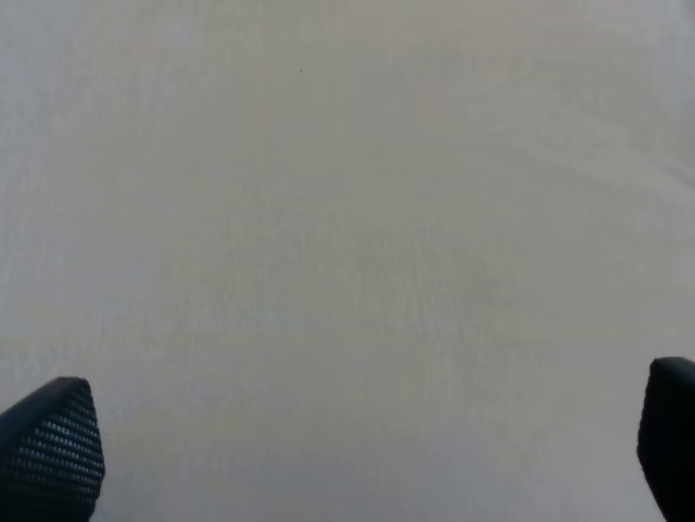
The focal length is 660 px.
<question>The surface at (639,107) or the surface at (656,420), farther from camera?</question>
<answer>The surface at (639,107) is further away.</answer>
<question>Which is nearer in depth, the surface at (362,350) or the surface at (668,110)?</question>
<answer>Pretty sure it's the surface at (362,350).</answer>
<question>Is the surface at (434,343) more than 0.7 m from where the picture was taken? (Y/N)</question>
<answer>N.</answer>
